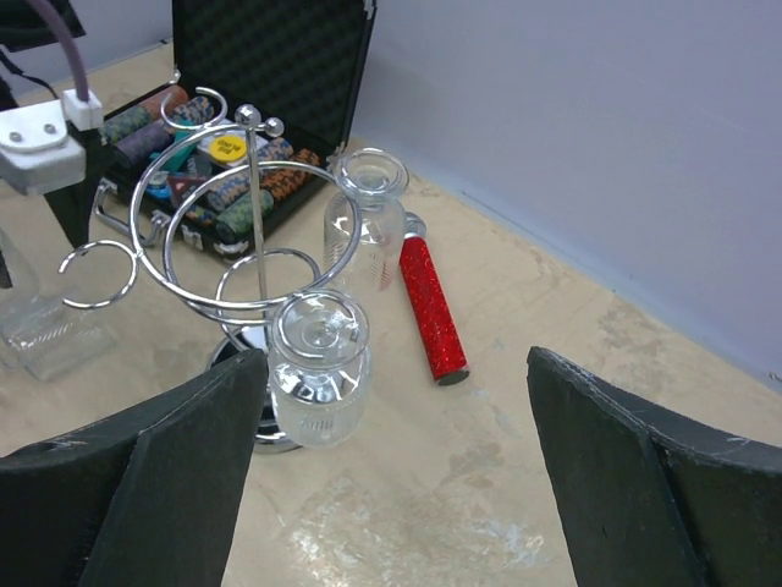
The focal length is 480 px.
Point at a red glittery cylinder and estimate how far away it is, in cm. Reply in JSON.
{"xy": [446, 357], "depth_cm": 51.0}
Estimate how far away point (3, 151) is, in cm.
27.8
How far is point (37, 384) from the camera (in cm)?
46.3
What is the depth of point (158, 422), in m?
0.09
